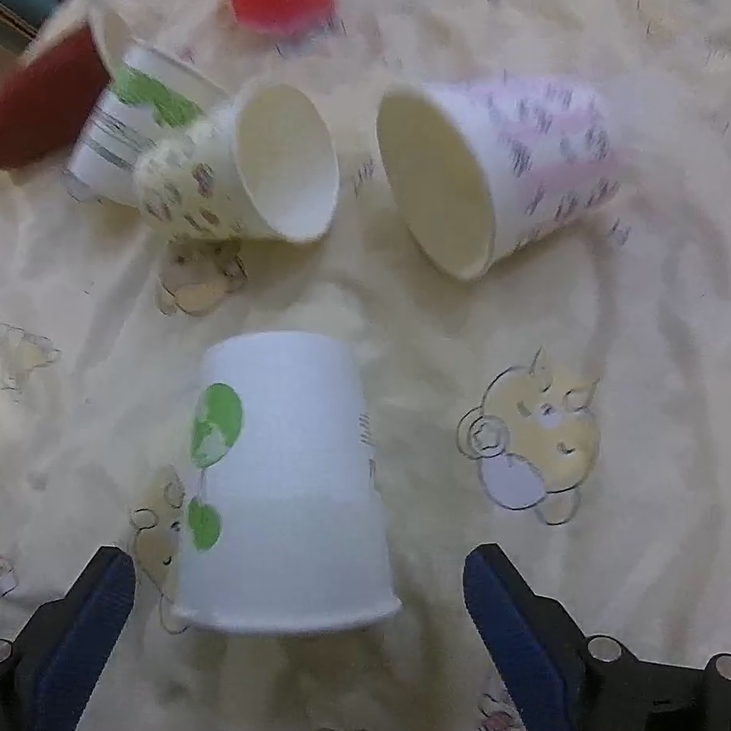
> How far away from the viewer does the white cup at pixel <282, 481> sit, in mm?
Looks like 123 millimeters.
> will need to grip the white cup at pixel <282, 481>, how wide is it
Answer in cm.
Something like 5.4 centimeters.
